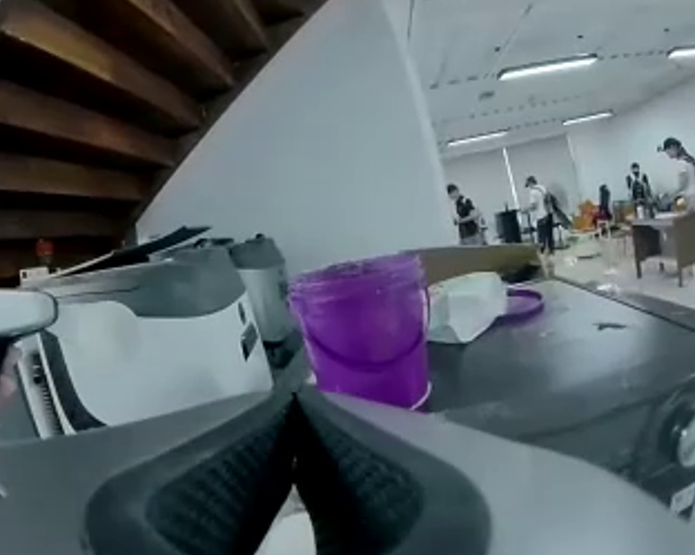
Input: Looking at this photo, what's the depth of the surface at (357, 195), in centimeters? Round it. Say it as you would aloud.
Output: One hundred sixty-nine centimetres.
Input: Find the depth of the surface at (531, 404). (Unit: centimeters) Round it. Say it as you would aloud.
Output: Thirty-three centimetres.
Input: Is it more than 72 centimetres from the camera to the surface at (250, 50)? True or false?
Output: True.
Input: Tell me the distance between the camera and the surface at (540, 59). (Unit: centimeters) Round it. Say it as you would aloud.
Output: Three hundred thirteen centimetres.
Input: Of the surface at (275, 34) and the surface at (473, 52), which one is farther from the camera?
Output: The surface at (473, 52).
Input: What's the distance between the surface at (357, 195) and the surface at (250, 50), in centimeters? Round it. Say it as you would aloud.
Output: Ninety-seven centimetres.
